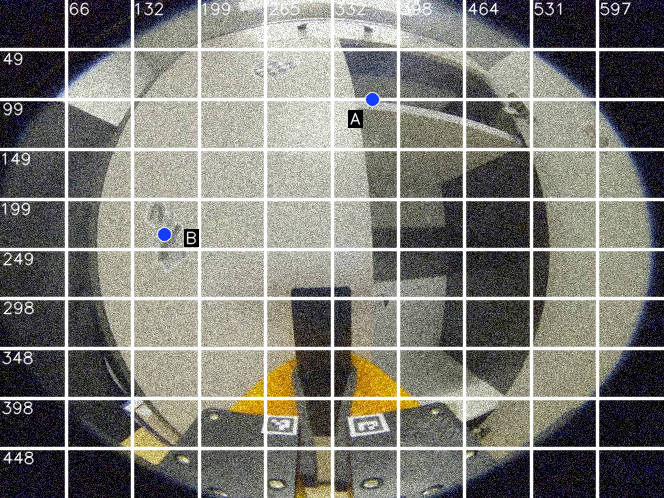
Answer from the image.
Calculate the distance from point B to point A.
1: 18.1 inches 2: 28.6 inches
1

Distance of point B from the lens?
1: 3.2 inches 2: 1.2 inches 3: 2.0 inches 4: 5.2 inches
4

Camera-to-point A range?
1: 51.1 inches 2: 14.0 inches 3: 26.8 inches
2

